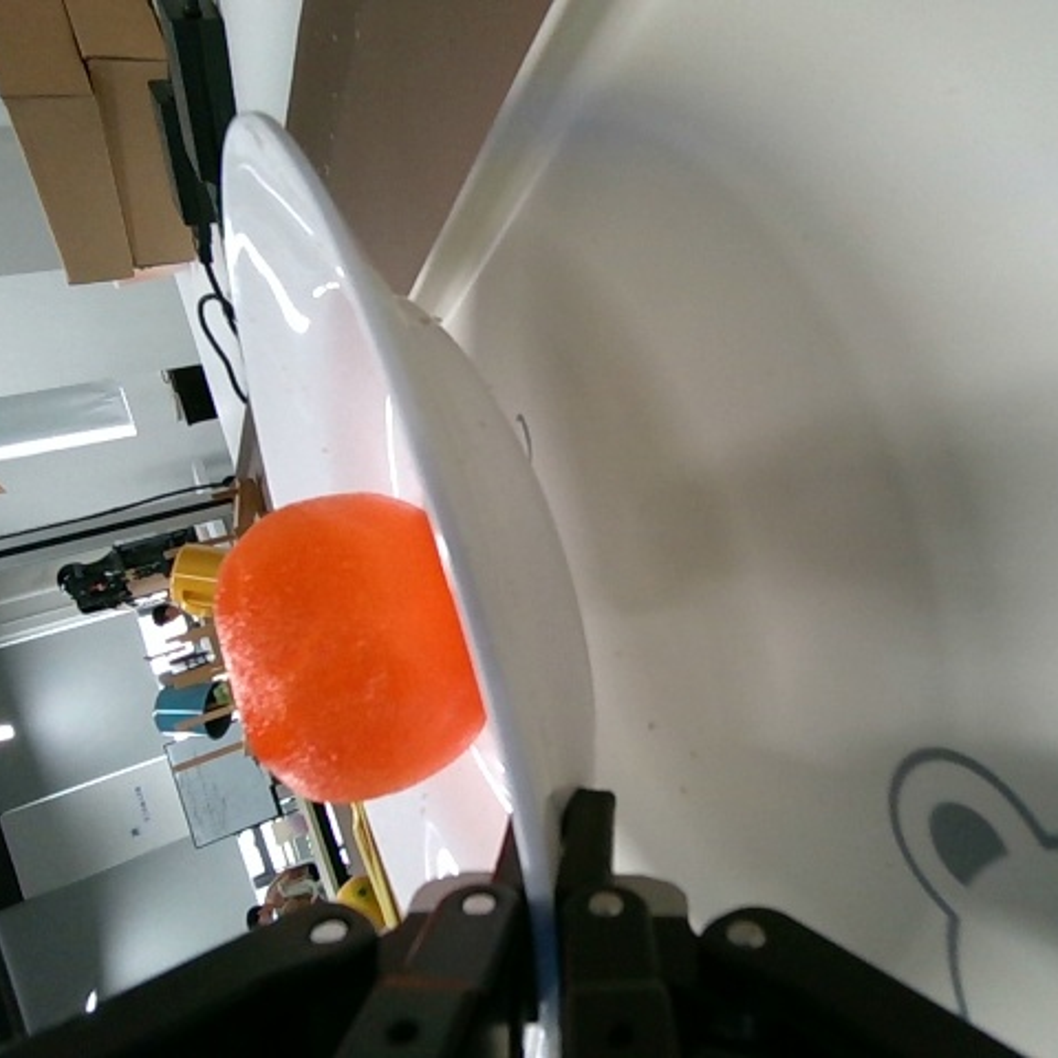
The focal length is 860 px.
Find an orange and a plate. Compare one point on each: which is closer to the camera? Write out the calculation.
Orange: pixel (347, 660), depth ~ 17.0 cm
Plate: pixel (426, 450), depth ~ 12.2 cm
Comparison: 12.2 < 17.0
Answer: plate
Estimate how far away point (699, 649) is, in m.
0.19
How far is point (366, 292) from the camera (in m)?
0.13
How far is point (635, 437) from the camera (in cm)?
19.3
